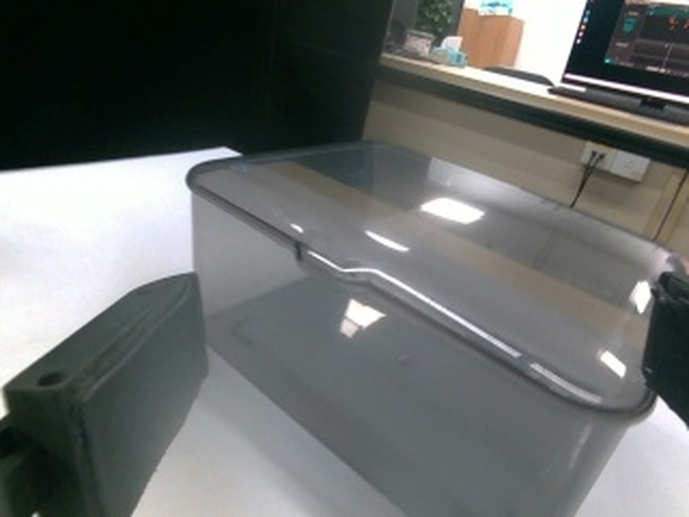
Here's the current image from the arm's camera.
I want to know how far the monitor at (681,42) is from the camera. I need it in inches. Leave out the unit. 53.0
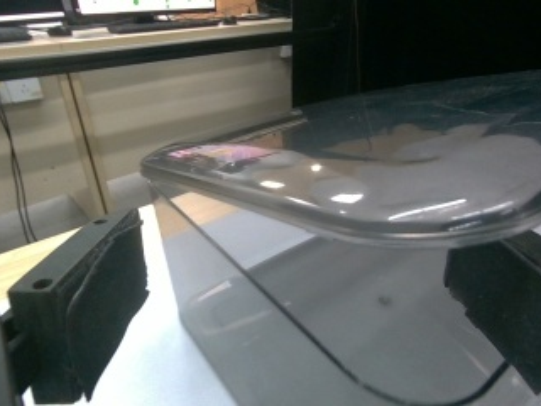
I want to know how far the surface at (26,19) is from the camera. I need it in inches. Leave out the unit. 50.8
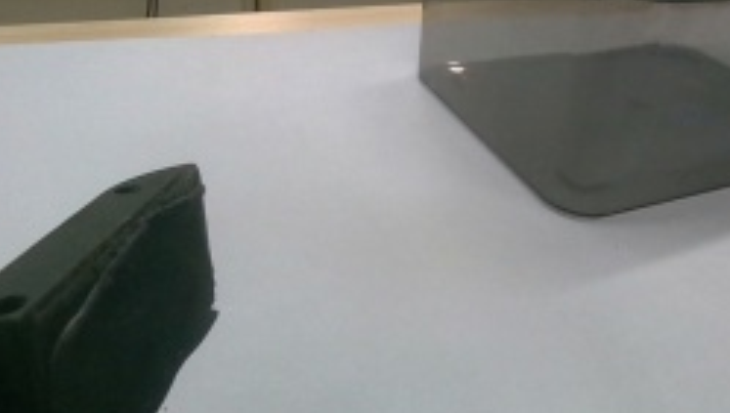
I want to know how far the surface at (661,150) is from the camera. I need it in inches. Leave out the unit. 9.8
